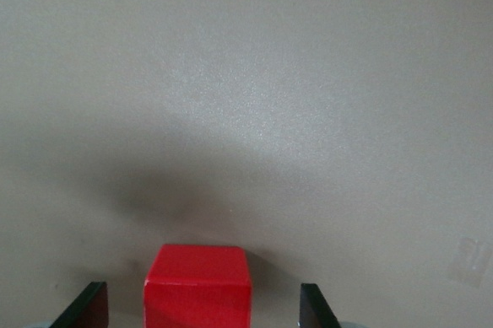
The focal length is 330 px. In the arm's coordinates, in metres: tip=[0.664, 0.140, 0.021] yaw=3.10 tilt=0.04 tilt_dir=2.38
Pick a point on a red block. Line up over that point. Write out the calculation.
Red block: pixel (197, 286)
Where the gripper would land: (204, 290)
Error right in the picture ≈ -0.002 m
Error up in the picture ≈ 0.011 m
Picture right, in the arm's axes = (cos(yaw), sin(yaw)) = (cos(3.10), sin(3.10)) = (-0.999, 0.042)
Picture up, in the arm's axes = (-sin(yaw), cos(yaw)) = (-0.042, -0.999)
Move = error right × picture right + error up × picture up = -0.002 × (-0.999, 0.042) + 0.011 × (-0.042, -0.999) = (0.002, -0.011) m
Goal = tip + move = (0.664, 0.140) + (0.002, -0.011) = (0.666, 0.129) m
Distance to move = √(0.002² + (-0.011)²) = 0.011 m
Lined up to begin with (within 0.02 m)? 0.011 < 0.02, so yes
